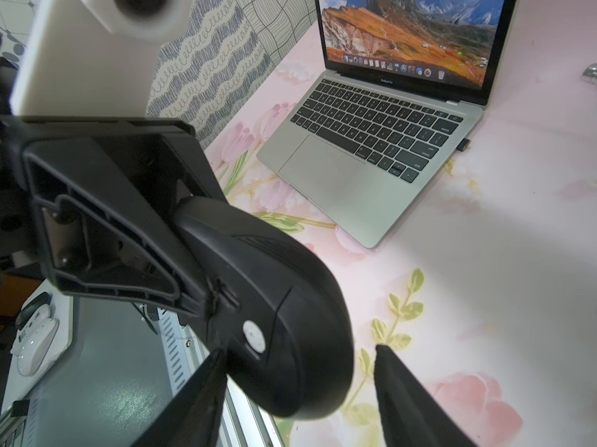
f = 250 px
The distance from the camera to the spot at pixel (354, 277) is 12.1 inches.
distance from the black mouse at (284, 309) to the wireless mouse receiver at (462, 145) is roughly 12.6 inches
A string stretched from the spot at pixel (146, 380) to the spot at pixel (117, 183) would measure 17.6 inches.
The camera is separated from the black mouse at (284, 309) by 2.9 inches.
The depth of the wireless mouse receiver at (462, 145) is 11.7 inches.
